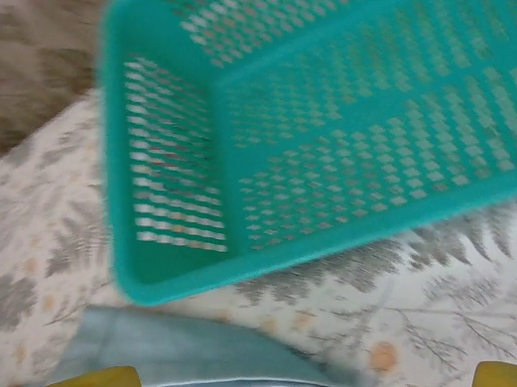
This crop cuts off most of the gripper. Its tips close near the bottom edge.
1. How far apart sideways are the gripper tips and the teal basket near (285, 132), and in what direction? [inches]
Probably 0.6 inches left.
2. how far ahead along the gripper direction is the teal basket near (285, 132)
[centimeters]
28.0 centimeters forward.
